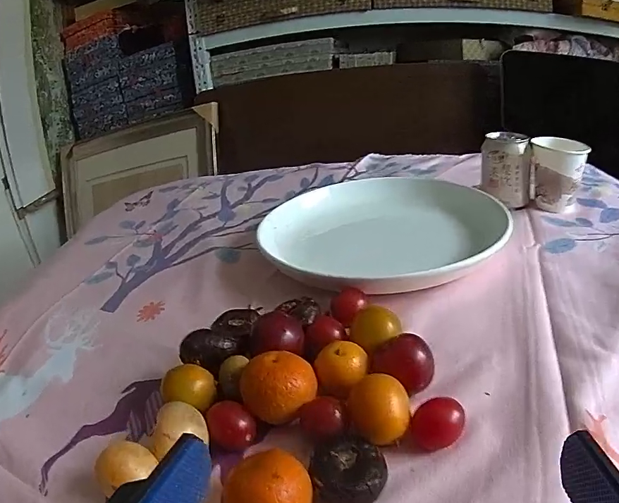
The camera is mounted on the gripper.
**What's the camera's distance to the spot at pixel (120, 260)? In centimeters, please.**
53.2

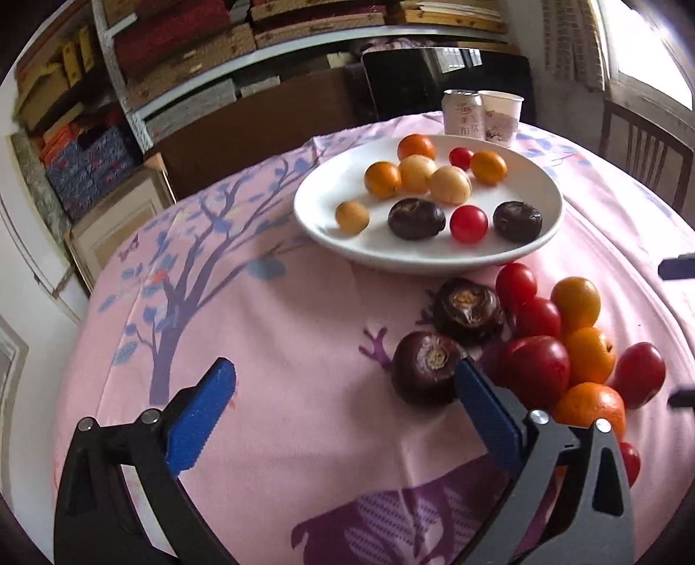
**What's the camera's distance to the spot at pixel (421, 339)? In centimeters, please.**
12.9

